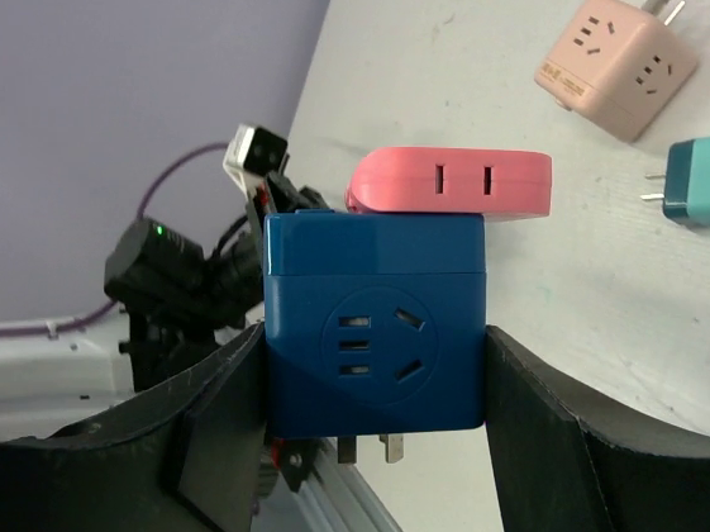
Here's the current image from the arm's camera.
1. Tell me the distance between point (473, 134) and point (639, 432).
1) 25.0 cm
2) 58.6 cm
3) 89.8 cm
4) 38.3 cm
4) 38.3 cm
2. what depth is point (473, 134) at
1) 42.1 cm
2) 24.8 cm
1) 42.1 cm
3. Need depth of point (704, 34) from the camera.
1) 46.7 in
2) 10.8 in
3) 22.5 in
2) 10.8 in
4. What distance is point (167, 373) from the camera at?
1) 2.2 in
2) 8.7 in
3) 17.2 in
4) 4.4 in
3) 17.2 in
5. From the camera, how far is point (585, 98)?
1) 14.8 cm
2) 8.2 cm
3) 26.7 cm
3) 26.7 cm
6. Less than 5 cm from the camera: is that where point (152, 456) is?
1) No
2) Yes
1) No
